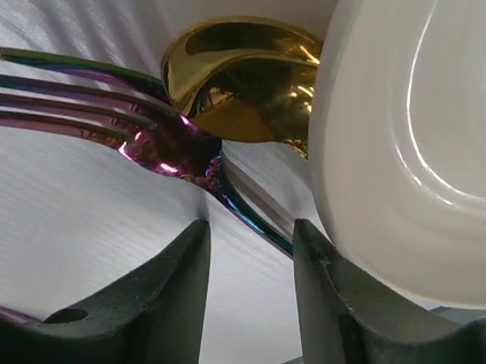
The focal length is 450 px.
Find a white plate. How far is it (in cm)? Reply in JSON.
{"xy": [470, 128], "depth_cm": 12.4}
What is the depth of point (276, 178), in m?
0.13
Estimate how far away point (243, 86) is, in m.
0.10
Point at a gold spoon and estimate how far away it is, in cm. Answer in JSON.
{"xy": [237, 72], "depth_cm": 9.4}
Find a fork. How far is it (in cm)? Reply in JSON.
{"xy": [153, 136], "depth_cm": 11.1}
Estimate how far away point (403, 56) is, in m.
0.10
